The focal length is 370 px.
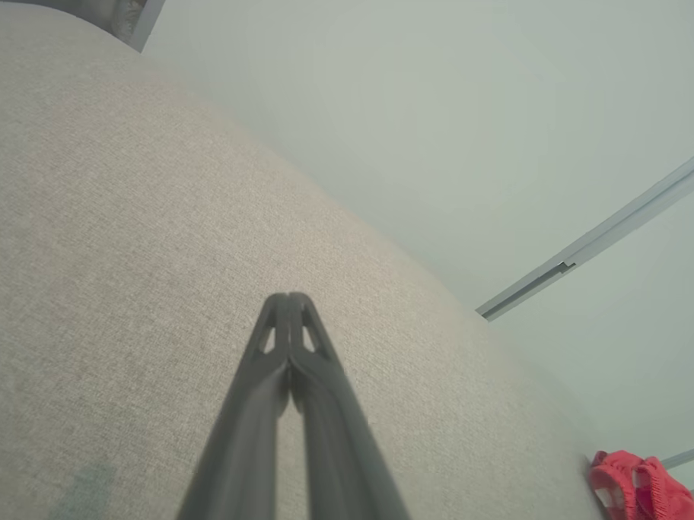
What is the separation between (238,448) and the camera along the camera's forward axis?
5.6 cm

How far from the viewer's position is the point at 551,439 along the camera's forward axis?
44.1 centimetres

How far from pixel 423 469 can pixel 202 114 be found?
387 millimetres

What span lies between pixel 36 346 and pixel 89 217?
3.27 inches

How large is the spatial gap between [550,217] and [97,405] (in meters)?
0.905

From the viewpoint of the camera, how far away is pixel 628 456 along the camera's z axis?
455 mm

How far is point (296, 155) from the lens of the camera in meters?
0.784

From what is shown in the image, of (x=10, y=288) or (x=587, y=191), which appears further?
(x=587, y=191)

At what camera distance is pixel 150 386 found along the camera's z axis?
0.532ft

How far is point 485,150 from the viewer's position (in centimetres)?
78.0

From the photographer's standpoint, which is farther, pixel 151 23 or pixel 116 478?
pixel 151 23

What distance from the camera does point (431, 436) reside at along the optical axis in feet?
0.924

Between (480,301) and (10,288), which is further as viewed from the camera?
(480,301)

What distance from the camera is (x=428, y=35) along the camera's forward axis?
2.189 feet

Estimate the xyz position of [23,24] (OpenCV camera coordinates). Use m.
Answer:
(-0.275, -0.204, 0.282)

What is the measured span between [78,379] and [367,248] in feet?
1.079

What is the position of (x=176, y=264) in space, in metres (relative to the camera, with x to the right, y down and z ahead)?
(-0.103, 0.002, 0.215)

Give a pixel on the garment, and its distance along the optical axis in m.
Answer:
[646,493], 0.409 m
